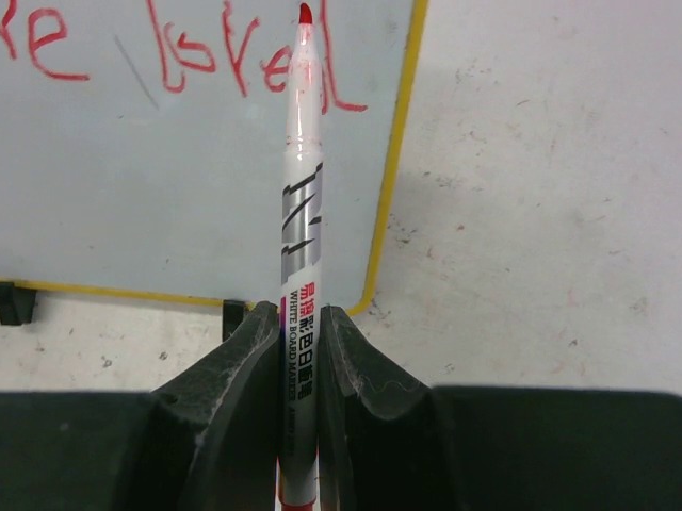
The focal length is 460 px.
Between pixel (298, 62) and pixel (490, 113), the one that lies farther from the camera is pixel (490, 113).
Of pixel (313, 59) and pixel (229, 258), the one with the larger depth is pixel (229, 258).
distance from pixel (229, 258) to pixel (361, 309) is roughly 85 millimeters
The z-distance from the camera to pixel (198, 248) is 256 millimeters.
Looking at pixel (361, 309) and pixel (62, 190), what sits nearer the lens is pixel (62, 190).
